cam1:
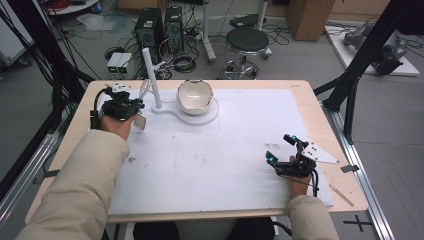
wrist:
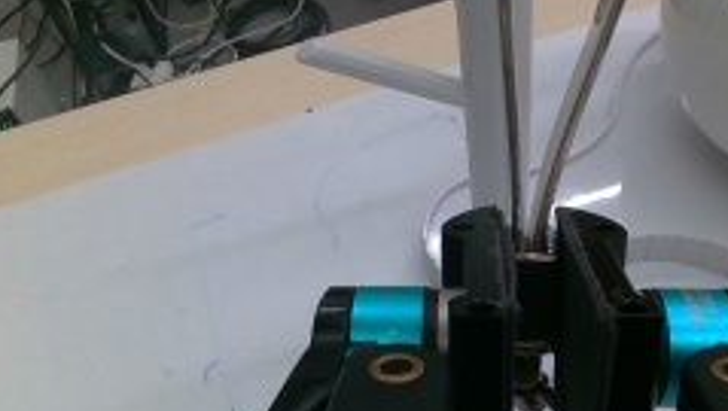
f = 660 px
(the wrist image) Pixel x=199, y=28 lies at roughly 1.51 m from the camera.
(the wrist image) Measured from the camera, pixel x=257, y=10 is 1.56 m away.
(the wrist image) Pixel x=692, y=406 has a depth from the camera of 0.07 m.
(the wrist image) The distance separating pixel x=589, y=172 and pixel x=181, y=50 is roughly 1.34 m.
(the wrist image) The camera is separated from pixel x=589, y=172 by 0.25 m.
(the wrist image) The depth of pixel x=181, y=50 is 1.48 m.
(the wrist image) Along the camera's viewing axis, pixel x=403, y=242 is 0.26 m out.
